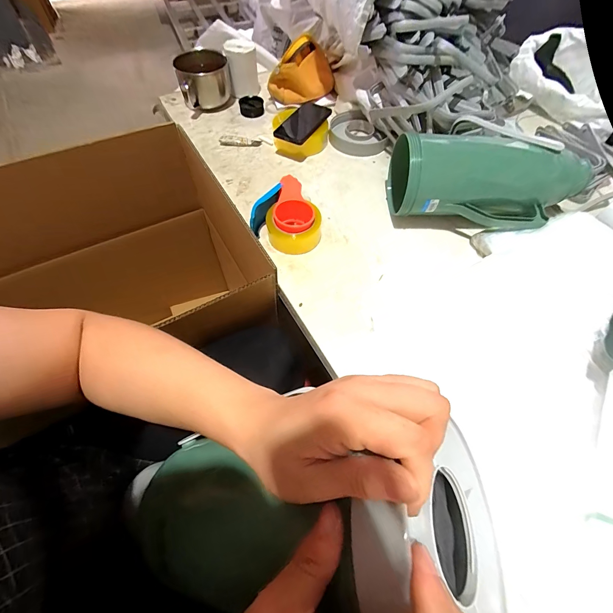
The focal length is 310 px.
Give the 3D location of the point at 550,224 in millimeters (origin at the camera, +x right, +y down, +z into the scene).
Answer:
(465, -157, 587)

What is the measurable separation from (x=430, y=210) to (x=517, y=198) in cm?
17.1

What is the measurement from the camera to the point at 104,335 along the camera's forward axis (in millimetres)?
288

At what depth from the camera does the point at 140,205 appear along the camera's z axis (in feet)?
2.92

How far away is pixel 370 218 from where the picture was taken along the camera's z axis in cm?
67.7

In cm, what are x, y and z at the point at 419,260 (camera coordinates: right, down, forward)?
(22.1, -9.1, 60.4)

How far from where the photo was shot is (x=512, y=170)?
0.58 m

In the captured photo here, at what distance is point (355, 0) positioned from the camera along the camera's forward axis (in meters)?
0.66

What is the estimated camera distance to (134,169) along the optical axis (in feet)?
2.58

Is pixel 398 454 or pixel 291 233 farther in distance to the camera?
pixel 291 233

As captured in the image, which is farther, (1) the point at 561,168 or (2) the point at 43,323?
(1) the point at 561,168

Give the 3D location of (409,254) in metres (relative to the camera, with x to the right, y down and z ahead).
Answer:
(0.205, -0.104, 0.615)

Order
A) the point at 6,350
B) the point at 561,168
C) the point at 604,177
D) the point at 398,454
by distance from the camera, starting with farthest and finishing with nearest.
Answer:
the point at 604,177
the point at 561,168
the point at 6,350
the point at 398,454

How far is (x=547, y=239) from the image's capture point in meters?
0.57

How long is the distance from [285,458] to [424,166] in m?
0.57

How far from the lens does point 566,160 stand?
1.874ft

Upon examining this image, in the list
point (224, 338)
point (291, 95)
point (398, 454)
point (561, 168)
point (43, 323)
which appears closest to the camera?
point (398, 454)

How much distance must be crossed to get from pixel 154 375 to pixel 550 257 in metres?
0.65

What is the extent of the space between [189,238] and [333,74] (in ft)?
2.13

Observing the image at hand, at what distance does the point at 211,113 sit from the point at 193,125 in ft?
0.23

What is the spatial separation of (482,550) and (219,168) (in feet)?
2.64

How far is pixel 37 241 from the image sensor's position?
904mm

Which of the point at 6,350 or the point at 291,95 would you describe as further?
the point at 291,95
